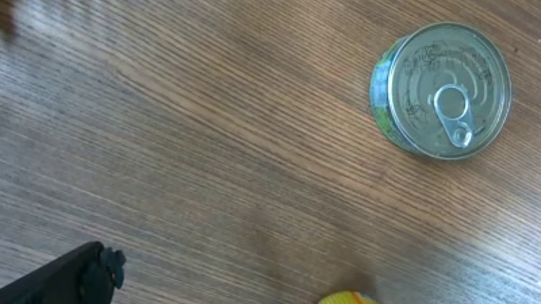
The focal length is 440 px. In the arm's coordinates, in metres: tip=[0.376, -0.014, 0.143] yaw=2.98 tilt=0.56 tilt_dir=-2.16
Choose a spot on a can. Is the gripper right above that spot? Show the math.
Can: pixel (438, 87)
Where the gripper would land: (261, 181)
Offset right in the picture ≈ 0.094 m
Offset up in the picture ≈ 0.054 m
Picture right, in the arm's axes = (cos(yaw), sin(yaw)) = (cos(2.98), sin(2.98)) = (-0.987, 0.161)
Picture up, in the arm's axes = (-sin(yaw), cos(yaw)) = (-0.161, -0.987)
Move = offset right × picture right + offset up × picture up = 0.094 × (-0.987, 0.161) + 0.054 × (-0.161, -0.987) = (-0.101, -0.038) m
Goal = tip + move = (0.376, -0.014) + (-0.101, -0.038) = (0.275, -0.052) m
Distance to move = √((-0.101)² + (-0.038)²) = 0.108 m
Lined up (within 0.02 m)? 0.108 ≥ 0.02, so no
